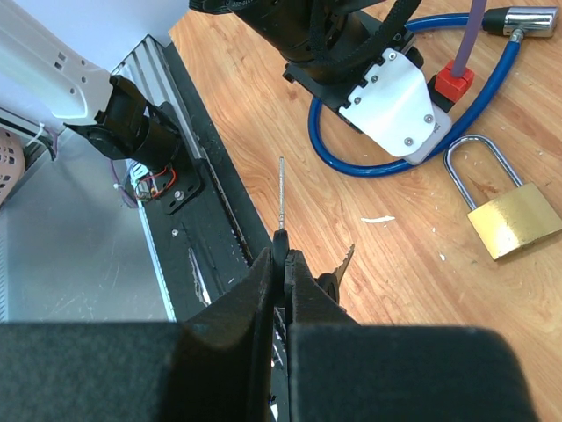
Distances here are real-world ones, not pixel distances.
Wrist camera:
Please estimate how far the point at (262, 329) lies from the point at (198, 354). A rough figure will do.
It's about 0.04 m.
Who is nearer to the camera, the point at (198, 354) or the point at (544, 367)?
That's the point at (198, 354).
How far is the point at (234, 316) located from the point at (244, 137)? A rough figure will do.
0.44 m
